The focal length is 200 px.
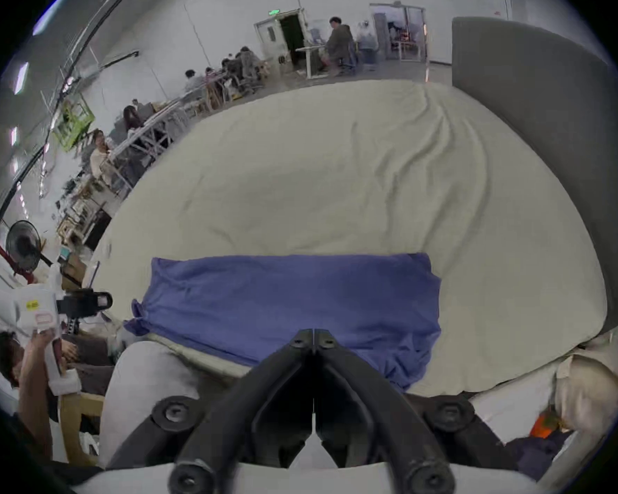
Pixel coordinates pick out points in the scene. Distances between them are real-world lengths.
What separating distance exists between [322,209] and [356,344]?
0.256 m

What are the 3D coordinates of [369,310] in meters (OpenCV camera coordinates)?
(0.082, 0.088, 0.256)

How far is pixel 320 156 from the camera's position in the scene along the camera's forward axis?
490mm

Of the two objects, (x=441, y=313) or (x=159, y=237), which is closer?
(x=441, y=313)

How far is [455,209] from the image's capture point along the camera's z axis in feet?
1.031

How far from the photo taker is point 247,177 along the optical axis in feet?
1.689

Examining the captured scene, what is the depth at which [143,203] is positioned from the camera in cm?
67.6

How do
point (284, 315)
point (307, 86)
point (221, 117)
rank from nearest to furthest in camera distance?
1. point (284, 315)
2. point (221, 117)
3. point (307, 86)

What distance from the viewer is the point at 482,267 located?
0.247 metres

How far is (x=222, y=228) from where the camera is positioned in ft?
1.405

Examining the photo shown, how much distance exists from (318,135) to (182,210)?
0.480 metres

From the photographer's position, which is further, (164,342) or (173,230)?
(173,230)

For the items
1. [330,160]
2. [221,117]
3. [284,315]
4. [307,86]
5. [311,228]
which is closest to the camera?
[284,315]

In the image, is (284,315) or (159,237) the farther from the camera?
(159,237)

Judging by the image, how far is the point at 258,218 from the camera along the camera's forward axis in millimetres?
417

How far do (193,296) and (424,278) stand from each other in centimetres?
40.7

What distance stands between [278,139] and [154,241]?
1.703 feet

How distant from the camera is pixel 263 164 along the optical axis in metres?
0.533

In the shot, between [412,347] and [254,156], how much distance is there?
2.081ft

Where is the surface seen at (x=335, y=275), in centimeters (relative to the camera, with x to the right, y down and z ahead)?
(3.9, 4.3, 29.5)

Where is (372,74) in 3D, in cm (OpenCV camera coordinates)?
(126.8, -346.5, 283.2)

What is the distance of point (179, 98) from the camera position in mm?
1559

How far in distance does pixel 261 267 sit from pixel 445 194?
1.283 ft
